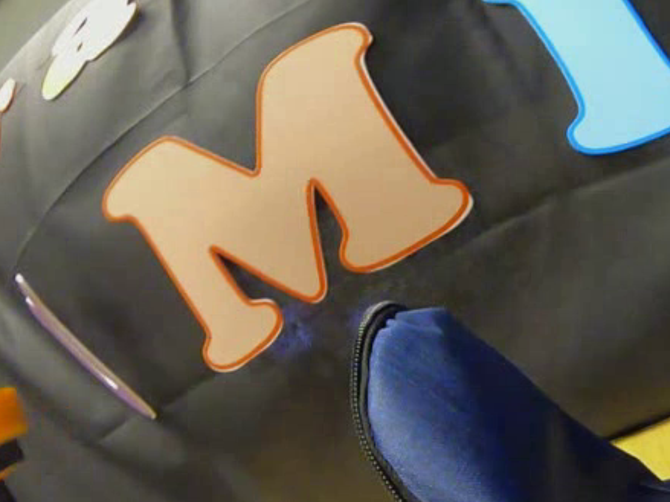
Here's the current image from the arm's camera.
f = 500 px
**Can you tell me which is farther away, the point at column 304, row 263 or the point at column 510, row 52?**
point at column 304, row 263

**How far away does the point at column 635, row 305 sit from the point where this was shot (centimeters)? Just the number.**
42.4

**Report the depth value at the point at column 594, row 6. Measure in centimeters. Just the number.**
39.1

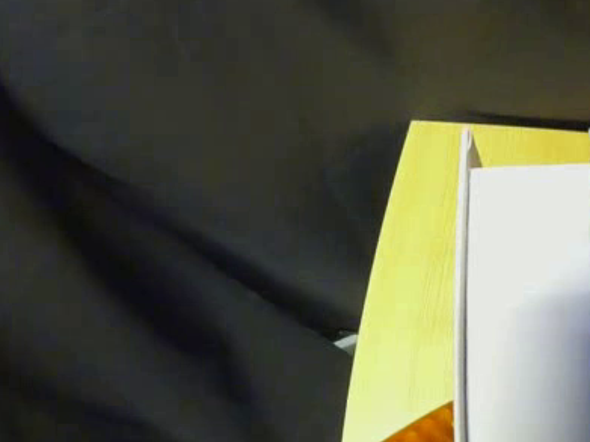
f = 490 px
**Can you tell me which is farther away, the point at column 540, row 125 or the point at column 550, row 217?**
point at column 540, row 125

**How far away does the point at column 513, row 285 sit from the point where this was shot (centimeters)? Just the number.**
11.3

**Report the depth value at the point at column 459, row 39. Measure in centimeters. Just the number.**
41.4

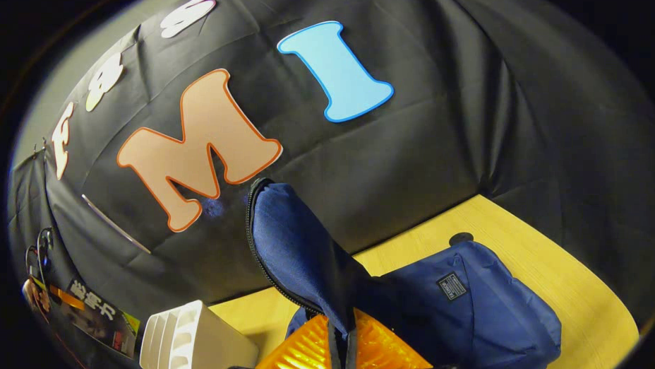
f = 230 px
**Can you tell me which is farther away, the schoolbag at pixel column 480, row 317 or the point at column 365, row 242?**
point at column 365, row 242

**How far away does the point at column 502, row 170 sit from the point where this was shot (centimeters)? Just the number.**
51.1

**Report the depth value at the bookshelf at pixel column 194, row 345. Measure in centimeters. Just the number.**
23.8

